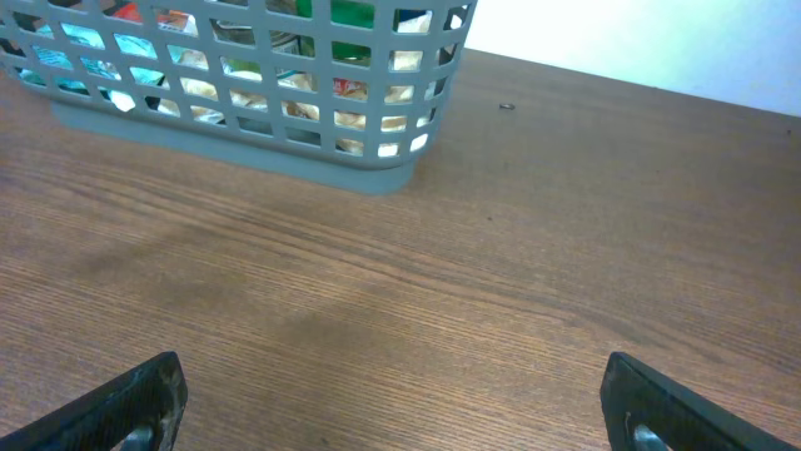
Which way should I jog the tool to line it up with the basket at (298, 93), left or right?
left
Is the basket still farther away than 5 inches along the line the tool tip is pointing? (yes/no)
yes
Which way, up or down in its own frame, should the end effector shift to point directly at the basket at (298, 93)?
up
